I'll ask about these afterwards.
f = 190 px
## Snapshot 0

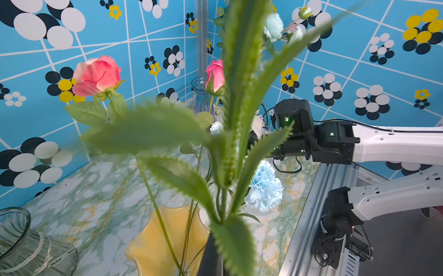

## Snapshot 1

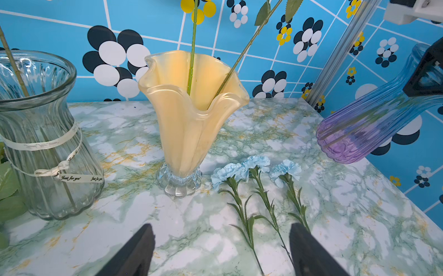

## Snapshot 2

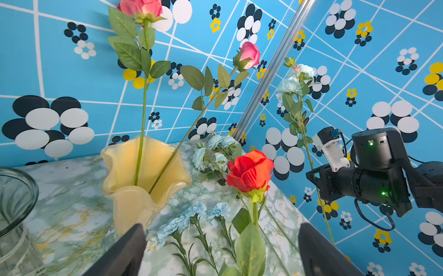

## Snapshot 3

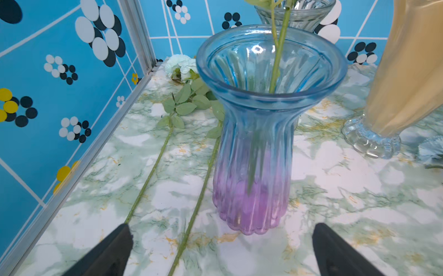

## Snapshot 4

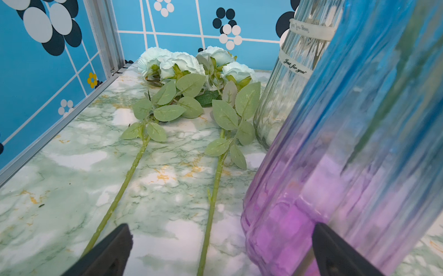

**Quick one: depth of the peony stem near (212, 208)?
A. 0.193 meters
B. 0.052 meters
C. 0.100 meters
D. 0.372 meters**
A. 0.193 meters

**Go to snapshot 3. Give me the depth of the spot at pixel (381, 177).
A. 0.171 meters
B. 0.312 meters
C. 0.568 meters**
B. 0.312 meters

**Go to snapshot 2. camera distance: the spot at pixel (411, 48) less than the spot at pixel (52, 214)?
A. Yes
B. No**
B. No

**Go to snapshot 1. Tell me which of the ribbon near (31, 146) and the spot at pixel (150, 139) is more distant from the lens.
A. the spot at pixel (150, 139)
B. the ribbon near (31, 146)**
A. the spot at pixel (150, 139)

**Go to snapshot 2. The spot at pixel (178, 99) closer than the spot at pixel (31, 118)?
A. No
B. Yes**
A. No

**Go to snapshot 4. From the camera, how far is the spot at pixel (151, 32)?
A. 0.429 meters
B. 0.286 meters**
A. 0.429 meters

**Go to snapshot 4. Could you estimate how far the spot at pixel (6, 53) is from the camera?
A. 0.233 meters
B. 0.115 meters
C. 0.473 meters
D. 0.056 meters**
A. 0.233 meters

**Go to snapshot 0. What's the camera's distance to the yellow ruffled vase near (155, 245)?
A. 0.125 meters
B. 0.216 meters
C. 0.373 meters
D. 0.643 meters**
C. 0.373 meters

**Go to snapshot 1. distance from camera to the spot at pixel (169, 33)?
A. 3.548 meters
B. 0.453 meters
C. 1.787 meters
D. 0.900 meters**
B. 0.453 meters

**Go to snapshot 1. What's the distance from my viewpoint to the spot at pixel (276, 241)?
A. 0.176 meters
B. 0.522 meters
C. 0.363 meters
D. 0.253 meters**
C. 0.363 meters

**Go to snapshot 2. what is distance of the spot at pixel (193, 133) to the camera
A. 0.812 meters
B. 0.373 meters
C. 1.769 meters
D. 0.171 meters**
A. 0.812 meters

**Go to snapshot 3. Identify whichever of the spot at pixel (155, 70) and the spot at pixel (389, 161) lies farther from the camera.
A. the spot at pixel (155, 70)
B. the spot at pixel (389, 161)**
A. the spot at pixel (155, 70)

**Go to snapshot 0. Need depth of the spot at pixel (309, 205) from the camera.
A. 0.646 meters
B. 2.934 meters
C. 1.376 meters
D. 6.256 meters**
A. 0.646 meters

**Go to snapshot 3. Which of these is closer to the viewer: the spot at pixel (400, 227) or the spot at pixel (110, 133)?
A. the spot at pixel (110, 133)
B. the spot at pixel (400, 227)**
B. the spot at pixel (400, 227)

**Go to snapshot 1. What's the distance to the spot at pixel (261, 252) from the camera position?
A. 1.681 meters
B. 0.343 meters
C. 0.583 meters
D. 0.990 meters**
B. 0.343 meters

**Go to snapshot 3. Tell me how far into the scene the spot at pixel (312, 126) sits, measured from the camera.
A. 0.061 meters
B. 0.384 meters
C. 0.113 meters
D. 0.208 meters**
B. 0.384 meters

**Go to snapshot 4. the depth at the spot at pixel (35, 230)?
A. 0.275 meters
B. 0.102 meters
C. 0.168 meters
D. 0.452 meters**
C. 0.168 meters

